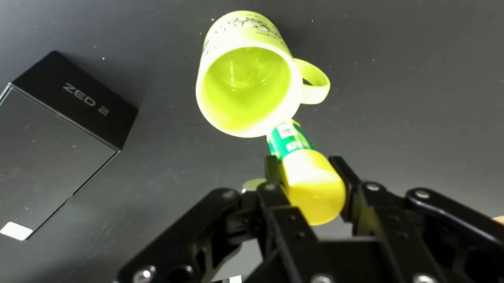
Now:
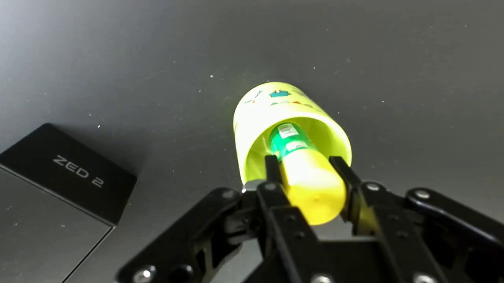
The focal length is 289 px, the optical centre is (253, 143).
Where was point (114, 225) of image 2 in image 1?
[119, 150]
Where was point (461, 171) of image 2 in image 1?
[436, 131]
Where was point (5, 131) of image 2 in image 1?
[15, 54]
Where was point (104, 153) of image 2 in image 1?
[108, 85]
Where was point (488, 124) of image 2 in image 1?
[470, 90]
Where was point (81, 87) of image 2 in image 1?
[86, 18]
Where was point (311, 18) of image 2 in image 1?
out of view
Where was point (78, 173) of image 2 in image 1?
[86, 101]
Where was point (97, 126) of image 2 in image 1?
[102, 58]
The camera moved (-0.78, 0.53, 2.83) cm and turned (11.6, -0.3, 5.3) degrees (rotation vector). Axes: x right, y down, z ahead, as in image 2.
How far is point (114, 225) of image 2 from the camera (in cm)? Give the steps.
In image 1: (119, 150)
Lens distortion: small
Corrected for the turn = (119, 150) rotated by (-11.6, 0.3, -5.3) degrees = (121, 222)
Disparity in x = 121 - 114 = 7 px, too small to triangulate
Estimated depth ~ 24.2 cm
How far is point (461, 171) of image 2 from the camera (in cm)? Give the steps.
In image 1: (436, 131)
Lens distortion: small
Corrected for the turn = (436, 131) rotated by (-11.6, 0.3, -5.3) degrees = (440, 173)
Disparity in x = 440 - 461 = -21 px
Pixels from centre = 440 - 253 = 187 px
Depth = (focal length * move right - pixels from centre * move ahead) / disparity = (289 * (-0.78) - 187 * 2.83) / (-21) = (-225.42 - 529.21) / (-21) = -754.63 / (-21) = 35.9 cm
